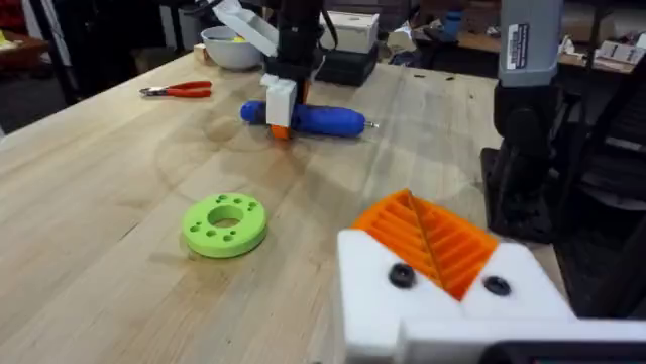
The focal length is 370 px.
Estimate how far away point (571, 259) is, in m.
1.478
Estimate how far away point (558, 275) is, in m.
0.380
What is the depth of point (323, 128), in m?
0.586
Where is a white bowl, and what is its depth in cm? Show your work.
Position in the image: (230, 46)
Endpoints: (202, 31), (252, 67)
Size in the image = √((252 - 202)² + (67 - 31)²) = 62 px
Real size ≈ 14.1 cm
Depth = focal length · real size / size in the image = 370 · 14.1 / 62 = 84.1 cm
